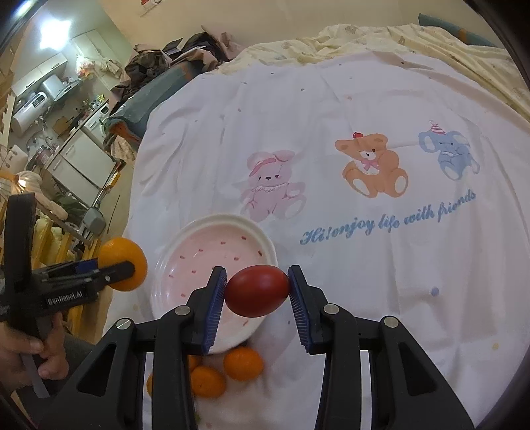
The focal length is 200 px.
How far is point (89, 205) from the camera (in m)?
1.808
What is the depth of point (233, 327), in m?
0.221
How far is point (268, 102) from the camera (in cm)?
45.1
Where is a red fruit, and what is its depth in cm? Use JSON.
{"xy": [257, 286], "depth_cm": 10.3}
